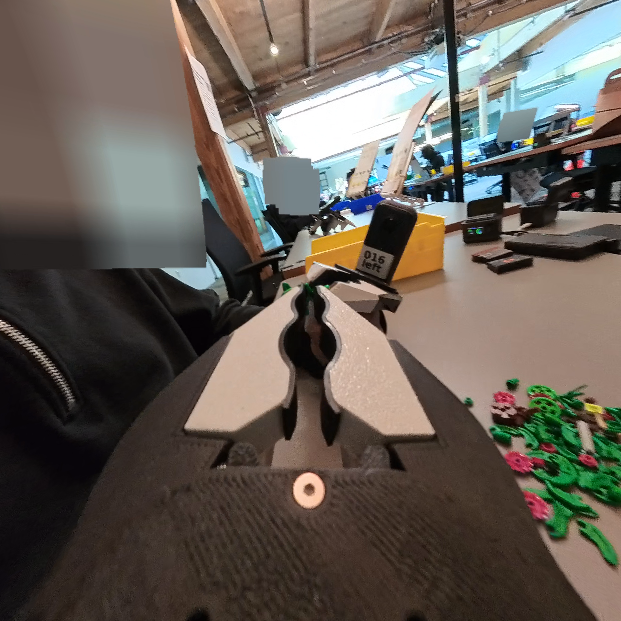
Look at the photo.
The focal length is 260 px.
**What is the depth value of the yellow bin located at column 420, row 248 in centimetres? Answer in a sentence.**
The yellow bin located at column 420, row 248 sits 51.7 cm from the camera.

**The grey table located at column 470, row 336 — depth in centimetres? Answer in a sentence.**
In this image, the depth of the grey table located at column 470, row 336 is roughly 31.7 cm.

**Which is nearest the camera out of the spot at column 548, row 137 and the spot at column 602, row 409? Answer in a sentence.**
Comparing the spot at column 548, row 137 with the spot at column 602, row 409, the nearer to the camera is the spot at column 602, row 409.

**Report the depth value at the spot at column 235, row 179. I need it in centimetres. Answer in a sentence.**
The spot at column 235, row 179 has a depth from the camera of 184.1 cm.

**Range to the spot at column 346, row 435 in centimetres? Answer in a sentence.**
The camera sees the spot at column 346, row 435 at a depth of 7.1 cm.

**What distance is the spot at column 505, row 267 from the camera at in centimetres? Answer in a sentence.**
Seen from the camera, the spot at column 505, row 267 lies at a depth of 44.0 cm.

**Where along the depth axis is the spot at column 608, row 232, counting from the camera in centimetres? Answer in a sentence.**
The distance from the camera to the spot at column 608, row 232 comes out to 46.5 cm.

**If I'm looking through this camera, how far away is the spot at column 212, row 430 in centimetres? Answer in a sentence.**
The spot at column 212, row 430 sits 6.4 cm from the camera.

